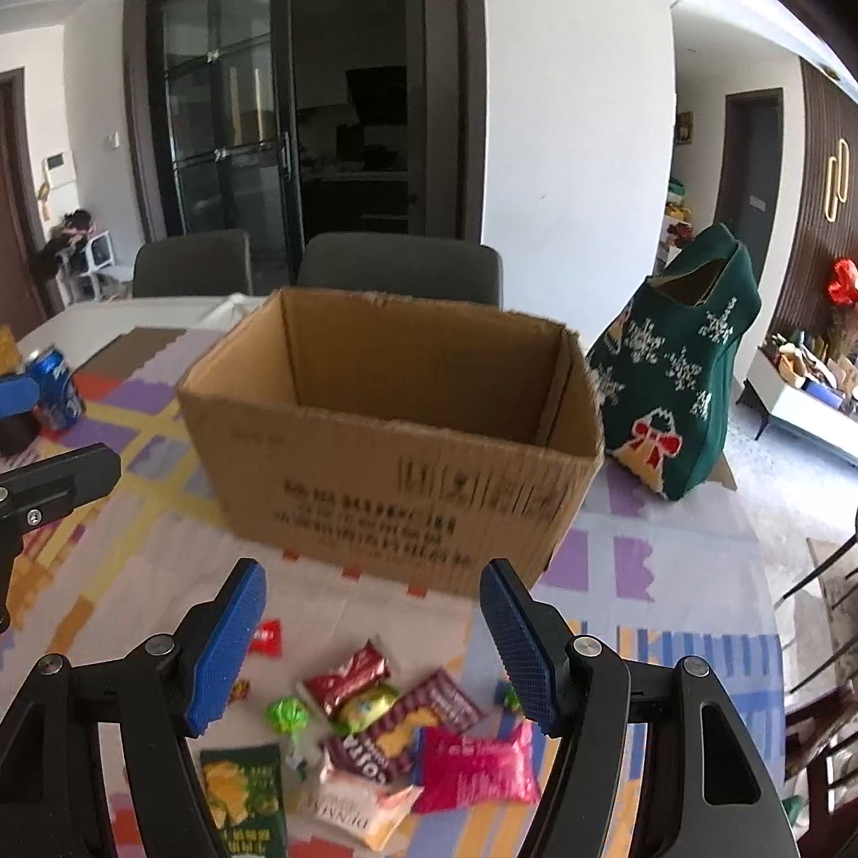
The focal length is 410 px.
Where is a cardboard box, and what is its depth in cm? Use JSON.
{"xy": [416, 442], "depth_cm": 18.0}
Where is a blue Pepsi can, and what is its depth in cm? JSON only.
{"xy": [61, 406], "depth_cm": 40.8}
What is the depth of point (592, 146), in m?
0.827
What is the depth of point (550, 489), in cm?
17.4
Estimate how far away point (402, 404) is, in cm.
35.0
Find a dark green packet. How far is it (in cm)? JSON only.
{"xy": [243, 779], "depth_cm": 17.1}
